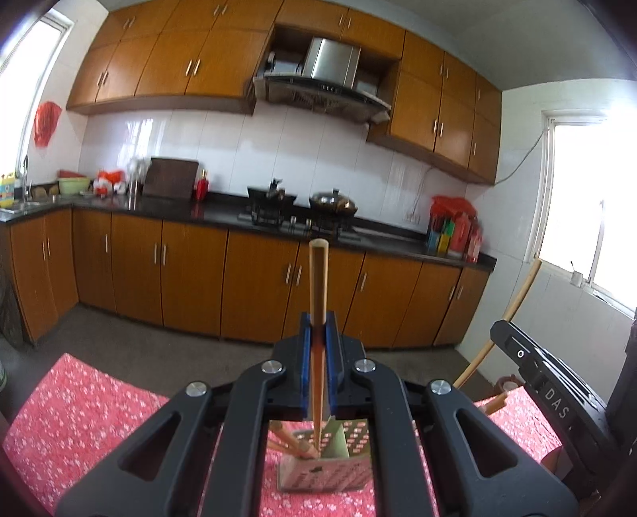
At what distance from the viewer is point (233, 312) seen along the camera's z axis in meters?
1.34

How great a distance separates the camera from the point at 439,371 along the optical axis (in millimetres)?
1540

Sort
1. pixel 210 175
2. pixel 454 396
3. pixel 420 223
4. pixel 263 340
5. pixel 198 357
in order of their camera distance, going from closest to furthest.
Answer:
pixel 454 396 → pixel 198 357 → pixel 263 340 → pixel 210 175 → pixel 420 223

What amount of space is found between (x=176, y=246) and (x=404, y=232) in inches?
68.63

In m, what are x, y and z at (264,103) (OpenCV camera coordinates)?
(-0.398, -1.167, 1.525)

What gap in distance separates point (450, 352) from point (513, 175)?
1.62 metres

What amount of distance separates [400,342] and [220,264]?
1.34m

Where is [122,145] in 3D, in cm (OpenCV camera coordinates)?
(-160.2, -93.7, 136.5)

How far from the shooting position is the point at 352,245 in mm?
1354

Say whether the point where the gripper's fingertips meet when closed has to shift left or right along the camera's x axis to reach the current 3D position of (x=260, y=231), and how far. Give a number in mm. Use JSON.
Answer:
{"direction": "left", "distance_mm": 295}

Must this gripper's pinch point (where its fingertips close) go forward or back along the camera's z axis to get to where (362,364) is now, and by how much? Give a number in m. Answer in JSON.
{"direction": "back", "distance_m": 0.054}

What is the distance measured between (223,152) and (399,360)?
2004 mm

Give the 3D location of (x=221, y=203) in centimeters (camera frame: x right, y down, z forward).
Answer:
(-69.7, -41.0, 165.8)

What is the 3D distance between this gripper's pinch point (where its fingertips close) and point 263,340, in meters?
1.44

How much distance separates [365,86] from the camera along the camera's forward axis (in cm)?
160.8

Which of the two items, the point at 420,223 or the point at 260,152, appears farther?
the point at 420,223

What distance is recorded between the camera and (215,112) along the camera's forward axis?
4.833 ft

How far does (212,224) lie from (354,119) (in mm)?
1277

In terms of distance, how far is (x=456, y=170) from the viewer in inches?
67.83

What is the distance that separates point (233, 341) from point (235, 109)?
1571mm

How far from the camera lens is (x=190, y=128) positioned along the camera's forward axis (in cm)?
147.0

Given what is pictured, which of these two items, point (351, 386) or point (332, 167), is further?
point (332, 167)

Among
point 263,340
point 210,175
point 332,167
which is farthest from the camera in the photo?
point 332,167

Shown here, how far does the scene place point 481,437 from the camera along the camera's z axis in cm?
4.2

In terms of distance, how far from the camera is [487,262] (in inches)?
66.12

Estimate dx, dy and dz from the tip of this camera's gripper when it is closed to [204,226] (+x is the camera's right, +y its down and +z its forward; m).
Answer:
(-0.585, -0.206, 1.035)

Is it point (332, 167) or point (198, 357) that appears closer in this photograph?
point (198, 357)
